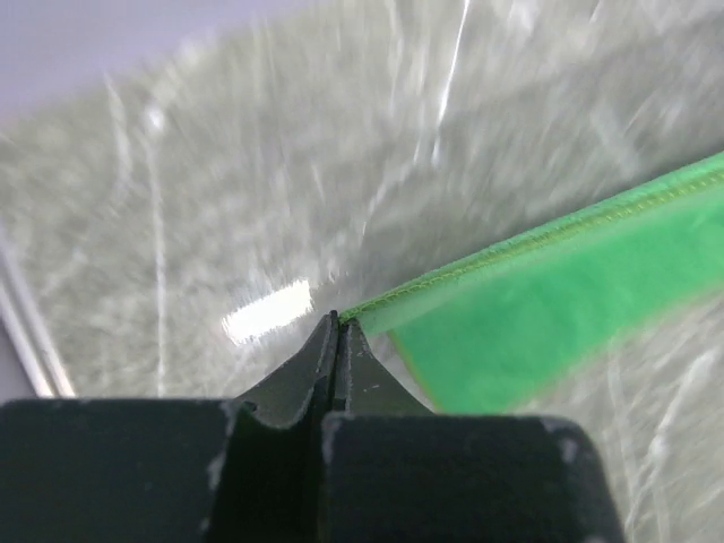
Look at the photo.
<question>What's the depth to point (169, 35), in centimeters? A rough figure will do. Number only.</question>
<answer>33</answer>
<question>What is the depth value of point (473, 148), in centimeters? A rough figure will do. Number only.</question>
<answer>35</answer>
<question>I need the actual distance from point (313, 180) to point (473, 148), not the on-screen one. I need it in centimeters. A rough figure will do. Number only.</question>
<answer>13</answer>
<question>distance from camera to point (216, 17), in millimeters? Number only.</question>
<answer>334</answer>
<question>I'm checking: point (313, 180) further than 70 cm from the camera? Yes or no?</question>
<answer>no</answer>
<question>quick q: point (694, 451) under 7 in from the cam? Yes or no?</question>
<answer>no</answer>
